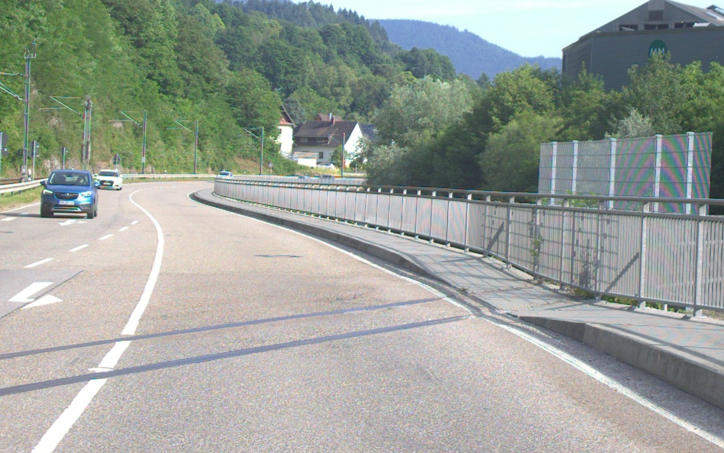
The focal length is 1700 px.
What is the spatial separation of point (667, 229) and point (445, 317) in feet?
9.50

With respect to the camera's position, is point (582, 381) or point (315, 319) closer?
point (582, 381)

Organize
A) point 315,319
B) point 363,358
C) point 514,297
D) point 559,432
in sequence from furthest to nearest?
point 514,297
point 315,319
point 363,358
point 559,432

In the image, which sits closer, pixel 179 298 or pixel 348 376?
pixel 348 376

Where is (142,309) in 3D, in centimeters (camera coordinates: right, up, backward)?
(-242, -91, -1869)

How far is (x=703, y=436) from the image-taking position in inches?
412

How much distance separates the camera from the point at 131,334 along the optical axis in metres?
16.2

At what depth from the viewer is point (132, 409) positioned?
11.4 metres

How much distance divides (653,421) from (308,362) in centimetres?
381

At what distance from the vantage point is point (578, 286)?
2435cm

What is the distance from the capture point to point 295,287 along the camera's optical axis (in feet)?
74.9

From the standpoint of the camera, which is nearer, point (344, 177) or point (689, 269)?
point (689, 269)

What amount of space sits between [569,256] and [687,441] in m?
14.8

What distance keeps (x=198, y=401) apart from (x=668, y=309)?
29.6 feet

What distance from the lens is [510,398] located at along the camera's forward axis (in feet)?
39.5

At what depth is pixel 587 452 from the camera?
990 centimetres

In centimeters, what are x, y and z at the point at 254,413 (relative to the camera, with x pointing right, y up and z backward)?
(-71, -122, -1120)

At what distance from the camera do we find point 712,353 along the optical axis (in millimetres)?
13425

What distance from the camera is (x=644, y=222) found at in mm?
20747

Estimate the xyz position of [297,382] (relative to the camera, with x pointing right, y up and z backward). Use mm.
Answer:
(-484, -1155, -12668)

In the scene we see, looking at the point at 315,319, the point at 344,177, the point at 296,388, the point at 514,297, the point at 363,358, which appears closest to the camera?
the point at 296,388

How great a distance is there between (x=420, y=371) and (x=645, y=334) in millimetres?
2523

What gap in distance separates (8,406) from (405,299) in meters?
10.1
